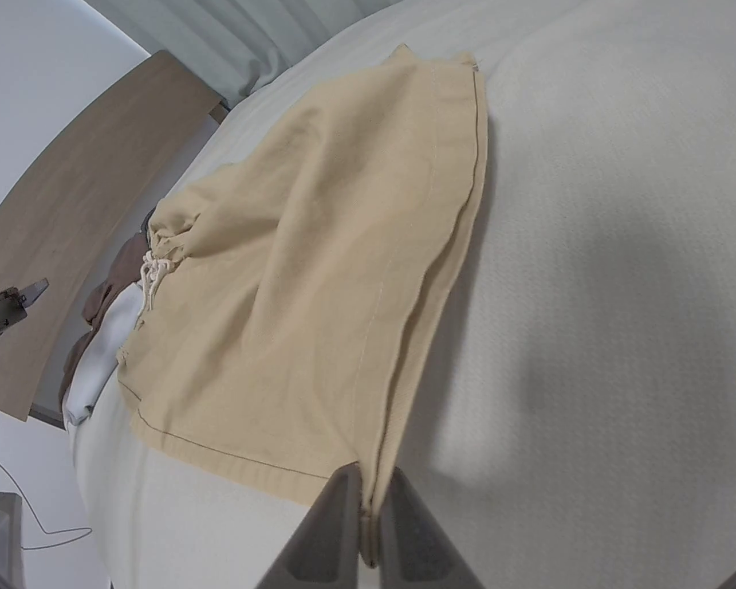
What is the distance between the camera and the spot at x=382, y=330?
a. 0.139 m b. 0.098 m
b
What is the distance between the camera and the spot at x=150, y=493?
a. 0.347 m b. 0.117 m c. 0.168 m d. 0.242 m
c
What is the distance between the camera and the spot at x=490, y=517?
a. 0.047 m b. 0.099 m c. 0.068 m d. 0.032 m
c
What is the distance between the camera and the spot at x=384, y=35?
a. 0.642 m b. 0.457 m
b
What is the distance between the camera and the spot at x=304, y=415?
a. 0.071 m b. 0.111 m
b
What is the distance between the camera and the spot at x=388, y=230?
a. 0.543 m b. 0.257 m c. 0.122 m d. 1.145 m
c
